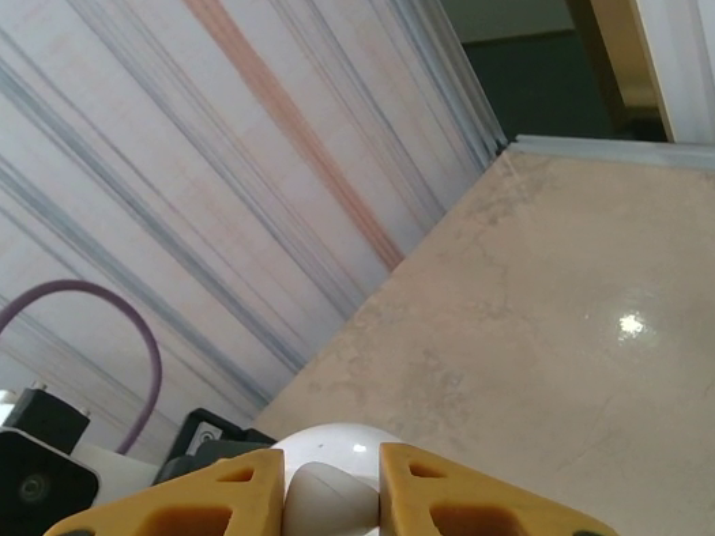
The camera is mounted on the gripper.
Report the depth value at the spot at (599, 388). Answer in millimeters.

around 497 mm

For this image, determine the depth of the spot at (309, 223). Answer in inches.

around 30.5 in

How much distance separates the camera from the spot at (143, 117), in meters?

around 0.624 m

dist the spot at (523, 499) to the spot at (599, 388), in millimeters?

around 475 mm

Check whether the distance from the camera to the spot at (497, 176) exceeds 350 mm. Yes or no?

yes

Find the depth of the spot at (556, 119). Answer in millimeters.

around 2326 mm

